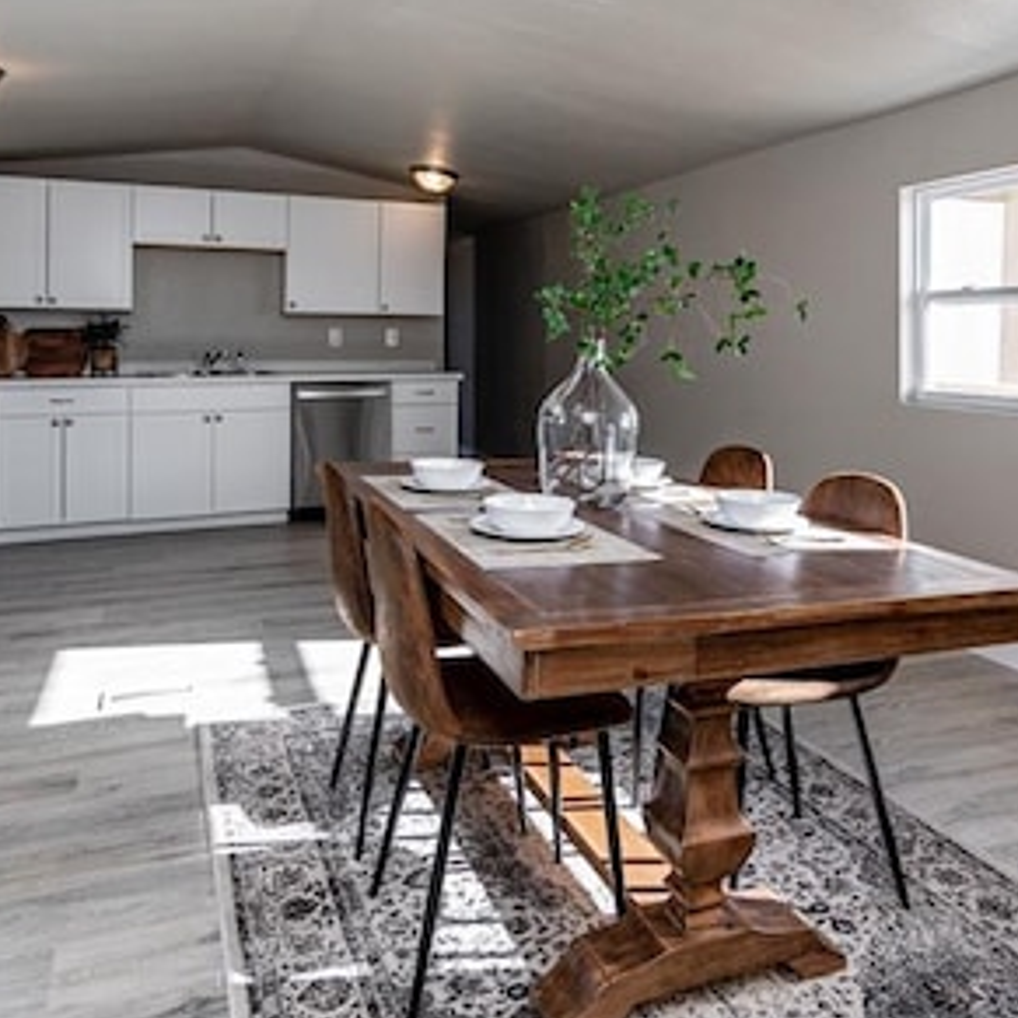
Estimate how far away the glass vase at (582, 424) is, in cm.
257.8
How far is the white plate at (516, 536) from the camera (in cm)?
208.4
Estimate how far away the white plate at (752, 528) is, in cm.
221.1
